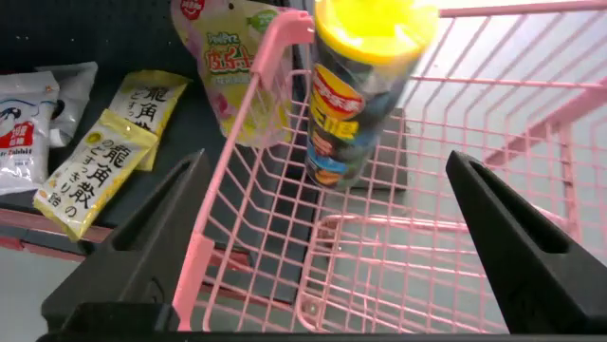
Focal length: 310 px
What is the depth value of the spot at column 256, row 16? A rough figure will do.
36 cm.
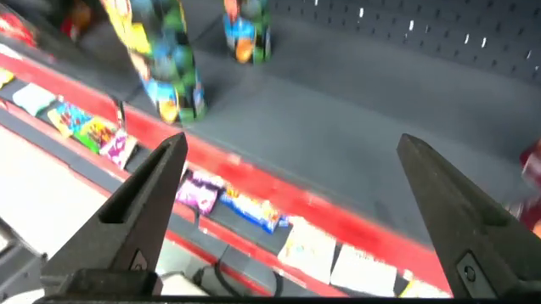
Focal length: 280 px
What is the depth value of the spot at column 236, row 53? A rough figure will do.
40 cm.
